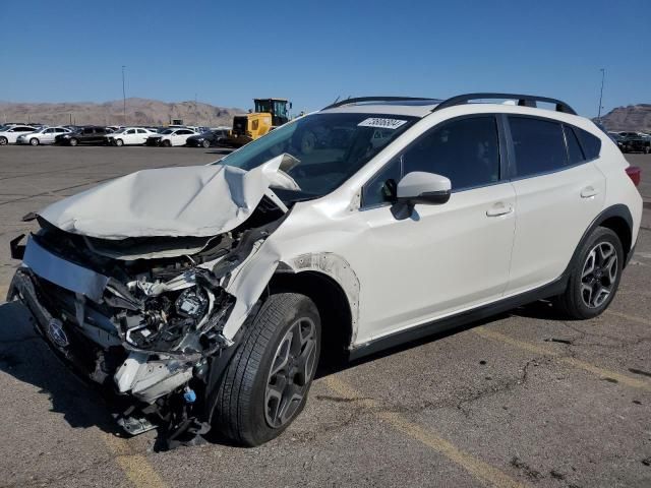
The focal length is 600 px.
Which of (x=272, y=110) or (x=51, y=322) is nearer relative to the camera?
(x=51, y=322)

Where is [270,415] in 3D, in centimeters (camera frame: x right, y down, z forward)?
(-29, 89, 312)

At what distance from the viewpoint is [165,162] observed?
26.5 metres

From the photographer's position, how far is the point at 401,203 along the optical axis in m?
3.57

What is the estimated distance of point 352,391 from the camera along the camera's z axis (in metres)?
3.82

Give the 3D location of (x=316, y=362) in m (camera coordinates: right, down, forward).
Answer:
(-0.05, 0.68, 3.45)

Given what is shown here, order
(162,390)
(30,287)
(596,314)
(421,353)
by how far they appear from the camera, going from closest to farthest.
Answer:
(162,390) → (30,287) → (421,353) → (596,314)

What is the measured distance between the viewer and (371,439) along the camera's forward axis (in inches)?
128

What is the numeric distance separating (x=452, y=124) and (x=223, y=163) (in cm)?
172

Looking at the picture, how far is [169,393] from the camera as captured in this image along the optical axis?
2.83 metres

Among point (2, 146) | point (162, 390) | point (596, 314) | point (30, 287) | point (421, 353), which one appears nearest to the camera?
point (162, 390)

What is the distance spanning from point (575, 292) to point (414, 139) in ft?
7.24

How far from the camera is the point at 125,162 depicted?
2572cm

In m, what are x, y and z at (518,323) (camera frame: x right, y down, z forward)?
(1.67, 0.69, 5.18)

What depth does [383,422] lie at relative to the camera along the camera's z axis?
346 centimetres

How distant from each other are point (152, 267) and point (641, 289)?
5.40m

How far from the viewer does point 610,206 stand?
16.3ft

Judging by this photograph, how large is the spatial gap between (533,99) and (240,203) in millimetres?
2903

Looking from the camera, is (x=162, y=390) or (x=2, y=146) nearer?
(x=162, y=390)

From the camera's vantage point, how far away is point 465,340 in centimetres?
475

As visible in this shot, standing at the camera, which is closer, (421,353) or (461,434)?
(461,434)

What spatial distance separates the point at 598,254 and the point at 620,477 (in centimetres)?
250

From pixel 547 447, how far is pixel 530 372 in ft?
3.33
